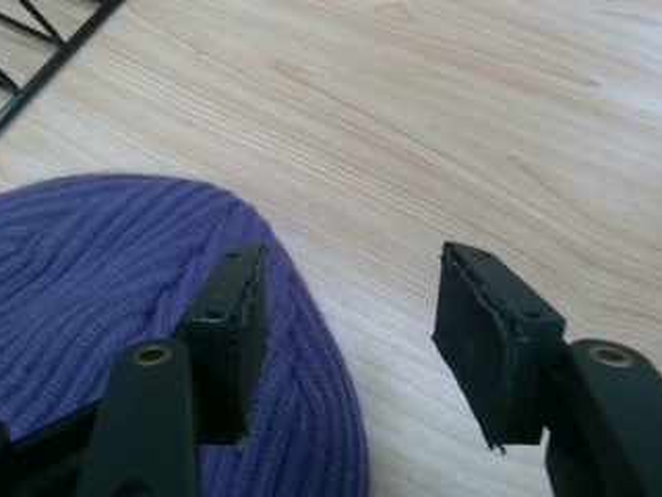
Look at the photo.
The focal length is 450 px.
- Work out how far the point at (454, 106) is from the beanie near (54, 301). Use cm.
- 18.4 cm
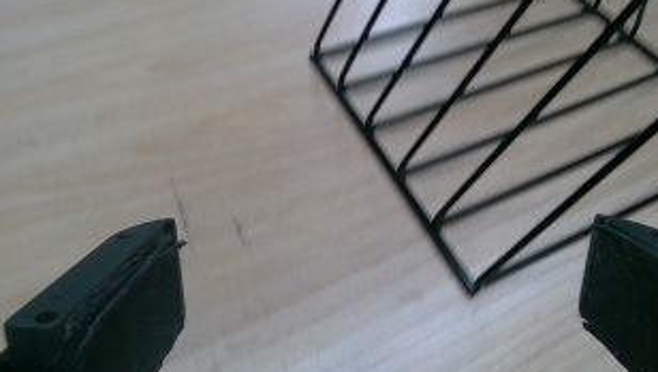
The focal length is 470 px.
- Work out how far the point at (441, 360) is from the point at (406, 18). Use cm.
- 21.0 cm
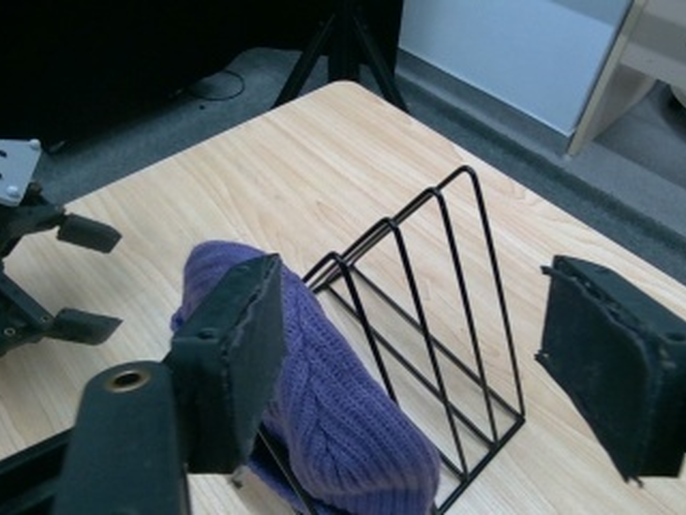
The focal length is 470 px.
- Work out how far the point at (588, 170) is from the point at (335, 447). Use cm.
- 147.2 cm
